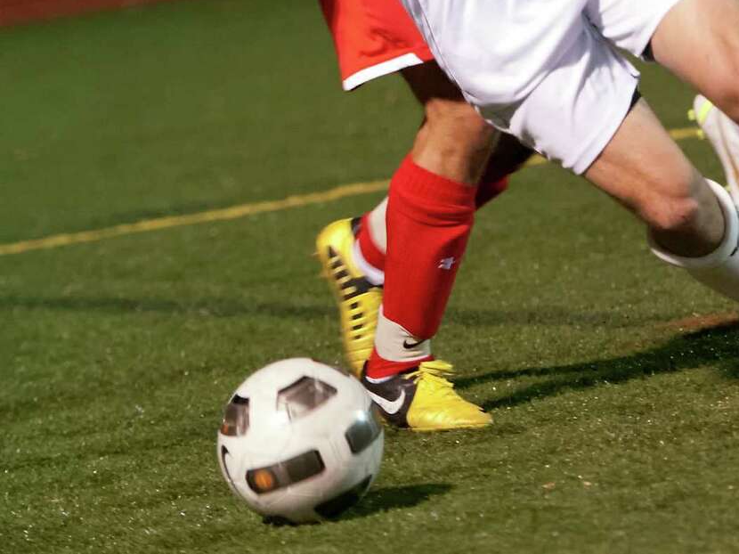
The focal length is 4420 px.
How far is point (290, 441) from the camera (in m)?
7.31
